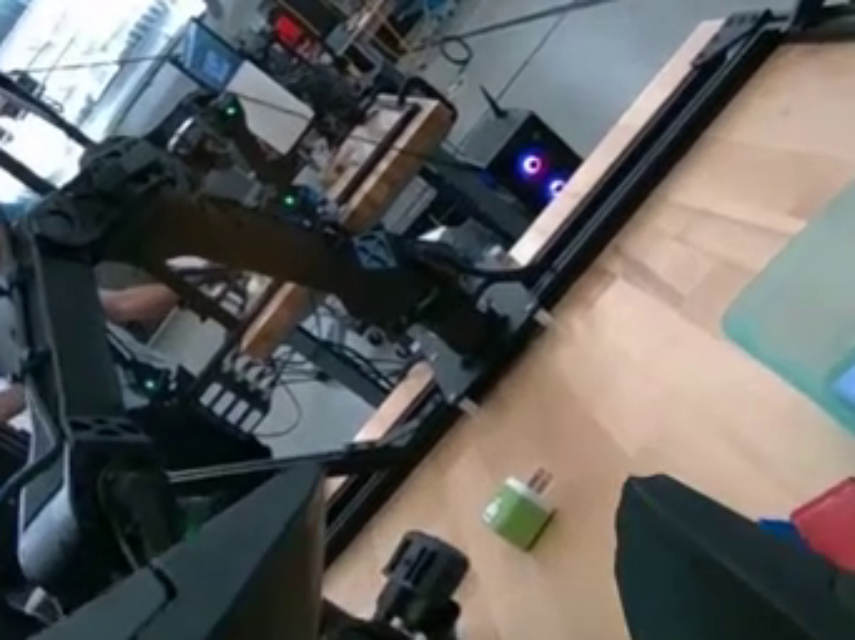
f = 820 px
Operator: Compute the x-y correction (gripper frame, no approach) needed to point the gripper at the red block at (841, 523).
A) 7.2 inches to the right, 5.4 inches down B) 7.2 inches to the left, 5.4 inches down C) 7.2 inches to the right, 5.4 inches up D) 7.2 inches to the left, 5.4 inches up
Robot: A) 7.2 inches to the right, 5.4 inches down
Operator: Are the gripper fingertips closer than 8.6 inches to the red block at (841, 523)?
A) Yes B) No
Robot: B) No
